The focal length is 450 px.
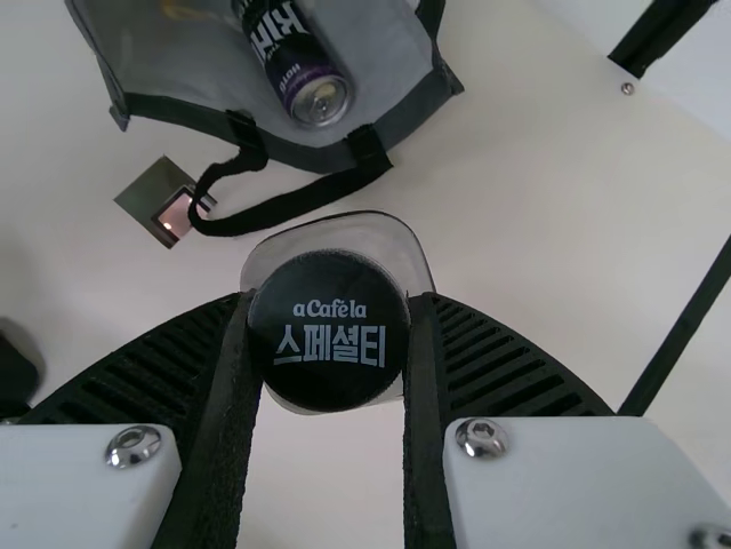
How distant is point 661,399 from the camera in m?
0.382

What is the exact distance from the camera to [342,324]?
103mm

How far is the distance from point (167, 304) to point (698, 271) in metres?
0.477

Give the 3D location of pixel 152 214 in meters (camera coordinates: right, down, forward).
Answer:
(-0.188, -0.052, 0.393)

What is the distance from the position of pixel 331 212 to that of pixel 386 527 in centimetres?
26.2

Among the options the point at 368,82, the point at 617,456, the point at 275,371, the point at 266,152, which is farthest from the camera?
the point at 368,82

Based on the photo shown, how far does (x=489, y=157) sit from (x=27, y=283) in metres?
0.421

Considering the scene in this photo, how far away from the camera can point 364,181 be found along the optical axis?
0.408 metres

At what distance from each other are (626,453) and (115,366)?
0.285 feet

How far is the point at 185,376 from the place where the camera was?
0.085 m

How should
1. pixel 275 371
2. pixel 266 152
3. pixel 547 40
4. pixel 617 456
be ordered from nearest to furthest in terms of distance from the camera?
pixel 617 456 < pixel 275 371 < pixel 266 152 < pixel 547 40

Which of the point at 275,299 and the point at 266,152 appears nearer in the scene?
the point at 275,299

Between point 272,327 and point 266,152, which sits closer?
point 272,327

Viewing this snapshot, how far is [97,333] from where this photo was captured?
36.6cm

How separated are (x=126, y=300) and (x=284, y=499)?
0.208 metres

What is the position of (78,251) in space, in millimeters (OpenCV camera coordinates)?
(-247, -20, 381)

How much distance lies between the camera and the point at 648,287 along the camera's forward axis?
0.405 m

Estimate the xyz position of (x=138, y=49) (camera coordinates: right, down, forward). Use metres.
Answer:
(-0.198, -0.195, 0.387)

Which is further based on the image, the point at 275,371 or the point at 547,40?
the point at 547,40

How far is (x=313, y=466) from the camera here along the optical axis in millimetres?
352

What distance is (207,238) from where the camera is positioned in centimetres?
39.1

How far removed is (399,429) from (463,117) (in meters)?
0.294

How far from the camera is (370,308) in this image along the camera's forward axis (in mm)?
103
